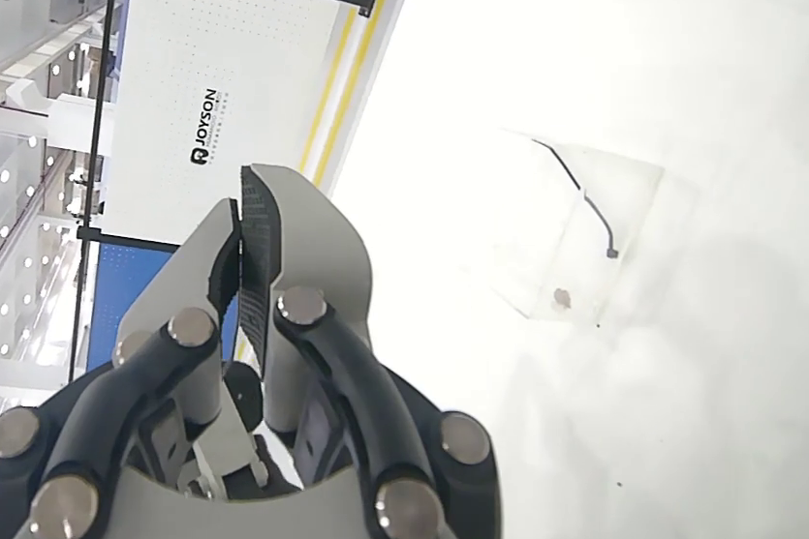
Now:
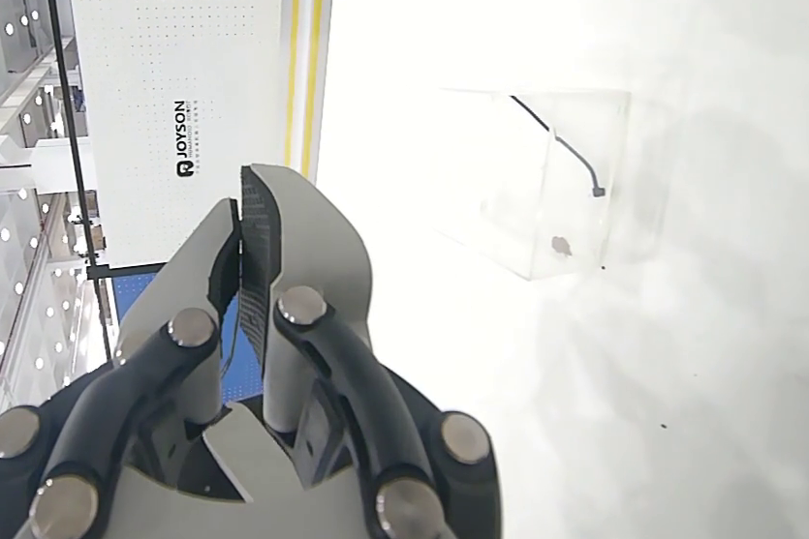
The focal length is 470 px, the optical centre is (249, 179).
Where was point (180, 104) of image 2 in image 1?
[212, 92]
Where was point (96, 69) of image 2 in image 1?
[138, 38]
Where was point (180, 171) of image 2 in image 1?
[194, 158]
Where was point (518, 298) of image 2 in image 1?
[508, 340]
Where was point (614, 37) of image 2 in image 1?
[662, 117]
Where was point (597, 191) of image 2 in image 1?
[611, 252]
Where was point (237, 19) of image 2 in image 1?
[284, 25]
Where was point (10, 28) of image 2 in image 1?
out of view
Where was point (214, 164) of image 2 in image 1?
[225, 158]
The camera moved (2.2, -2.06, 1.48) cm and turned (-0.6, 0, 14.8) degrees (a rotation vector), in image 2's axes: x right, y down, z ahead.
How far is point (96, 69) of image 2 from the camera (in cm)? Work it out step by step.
Same point in image 1: (138, 38)
Lens distortion: small
Corrected for the turn = (138, 38) rotated by (0.6, 0, -14.8) degrees = (105, 66)
Disparity in x = 105 - 96 = 9 px, too small to triangulate
Depth ≈ 183.3 cm
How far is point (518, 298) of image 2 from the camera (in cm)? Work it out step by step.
Same point in image 1: (508, 340)
Lens distortion: too large to triangulate
Depth ≈ 30.2 cm
